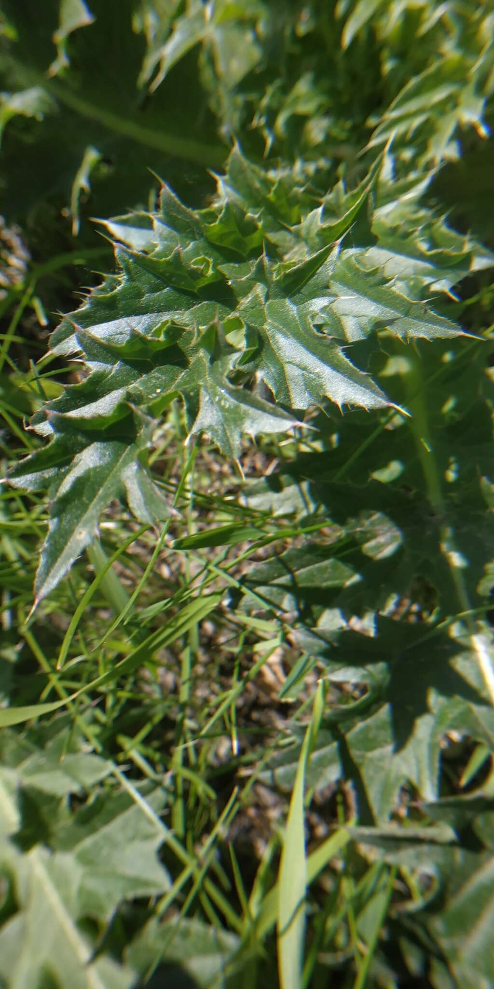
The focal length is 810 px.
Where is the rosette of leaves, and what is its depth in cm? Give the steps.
Location: (208, 342)
Edge pixels: (26, 488), (377, 168)
Size in the image = sqrt((377 - 26)^2 + (488 - 168)^2) = 475 px
Real size: about 17.0 cm
Distance = focal length * real size / size in the image = 810 * 17.0 / 475 = 29.0 cm
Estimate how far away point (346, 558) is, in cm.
34.4
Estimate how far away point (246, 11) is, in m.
0.395
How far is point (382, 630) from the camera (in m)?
0.344
